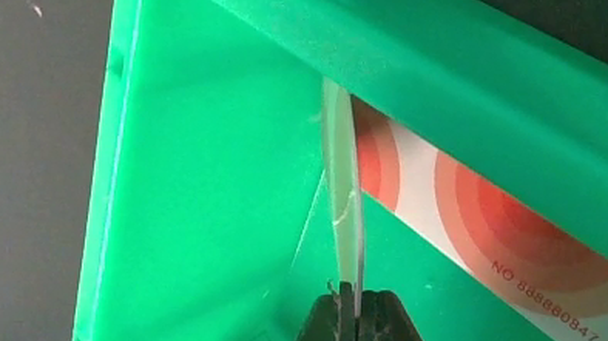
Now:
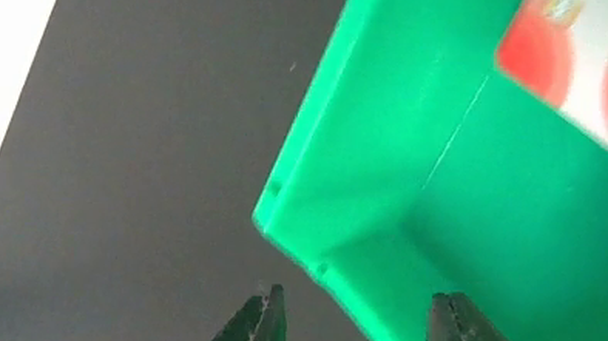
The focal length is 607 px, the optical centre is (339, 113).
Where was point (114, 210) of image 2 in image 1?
[13, 291]
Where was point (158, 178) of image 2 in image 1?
[44, 258]
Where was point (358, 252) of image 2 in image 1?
out of view
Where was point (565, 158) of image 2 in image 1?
[420, 249]
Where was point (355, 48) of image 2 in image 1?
[117, 197]
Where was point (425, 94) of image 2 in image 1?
[246, 203]
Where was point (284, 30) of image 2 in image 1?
hidden
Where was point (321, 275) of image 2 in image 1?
out of view
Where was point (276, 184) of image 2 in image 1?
out of view
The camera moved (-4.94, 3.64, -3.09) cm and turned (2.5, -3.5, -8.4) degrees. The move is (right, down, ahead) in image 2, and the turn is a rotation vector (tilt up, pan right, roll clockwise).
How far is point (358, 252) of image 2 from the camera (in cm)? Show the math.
Same point in image 1: out of view, so can't triangulate
Depth: about 23.8 cm
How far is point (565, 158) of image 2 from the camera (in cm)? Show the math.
Same point in image 1: (420, 249)
Lens distortion: small
Corrected for the turn = (420, 249) rotated by (-2.5, 3.5, 8.4) degrees = (436, 292)
Shift in y = 292 - 158 = 134 px
Pixels from centre = 292 - 113 = 179 px
Depth = (focal length * move down - pixels from centre * move ahead) / shift = (607 * 3.64 - 179 * (-3.09)) / 134 = (2209.48 - (-553.11)) / 134 = 2762.59 / 134 = 20.6 cm
